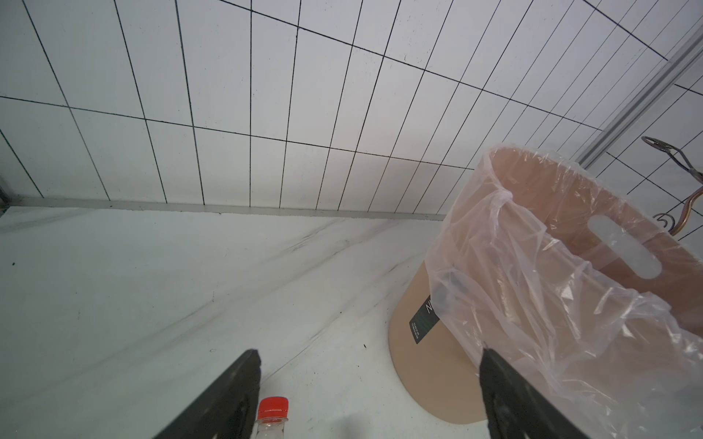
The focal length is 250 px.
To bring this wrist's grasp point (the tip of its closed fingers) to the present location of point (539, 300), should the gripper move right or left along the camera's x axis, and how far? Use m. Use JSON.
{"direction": "right", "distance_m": 0.117}

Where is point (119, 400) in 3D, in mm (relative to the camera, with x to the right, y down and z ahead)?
(-242, 171, 248)

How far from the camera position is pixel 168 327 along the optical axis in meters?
0.302

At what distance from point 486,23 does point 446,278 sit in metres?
0.393

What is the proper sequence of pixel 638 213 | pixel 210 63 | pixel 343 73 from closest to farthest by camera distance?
1. pixel 638 213
2. pixel 210 63
3. pixel 343 73

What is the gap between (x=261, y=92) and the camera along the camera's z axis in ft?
1.209

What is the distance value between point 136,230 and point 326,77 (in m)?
0.361

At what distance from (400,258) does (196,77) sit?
0.436 metres

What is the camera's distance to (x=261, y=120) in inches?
15.52

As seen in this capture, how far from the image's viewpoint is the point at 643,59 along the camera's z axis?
20.06 inches

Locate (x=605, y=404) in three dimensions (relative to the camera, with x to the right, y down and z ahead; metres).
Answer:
(0.155, 0.109, 0.155)

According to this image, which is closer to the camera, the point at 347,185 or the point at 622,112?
the point at 347,185

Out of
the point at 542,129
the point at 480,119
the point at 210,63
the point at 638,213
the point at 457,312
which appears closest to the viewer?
the point at 457,312

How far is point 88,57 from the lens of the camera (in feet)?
0.959

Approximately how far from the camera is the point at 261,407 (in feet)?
0.809

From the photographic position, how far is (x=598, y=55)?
1.568 feet

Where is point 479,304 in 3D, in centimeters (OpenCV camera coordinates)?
(9.7, 6.4, 20.0)

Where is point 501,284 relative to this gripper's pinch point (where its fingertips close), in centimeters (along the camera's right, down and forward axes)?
(10.3, -0.6, 8.4)

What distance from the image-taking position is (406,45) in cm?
37.7

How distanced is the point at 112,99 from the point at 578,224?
24.71 inches

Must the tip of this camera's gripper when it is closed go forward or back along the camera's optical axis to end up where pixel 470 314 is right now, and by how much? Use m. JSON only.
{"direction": "forward", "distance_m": 0.113}

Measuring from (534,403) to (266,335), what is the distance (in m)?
0.331

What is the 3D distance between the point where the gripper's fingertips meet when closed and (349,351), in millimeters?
287

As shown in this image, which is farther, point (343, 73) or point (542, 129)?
point (542, 129)

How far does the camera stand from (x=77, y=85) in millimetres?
307

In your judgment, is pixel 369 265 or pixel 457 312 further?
pixel 369 265

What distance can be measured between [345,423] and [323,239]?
0.885 ft
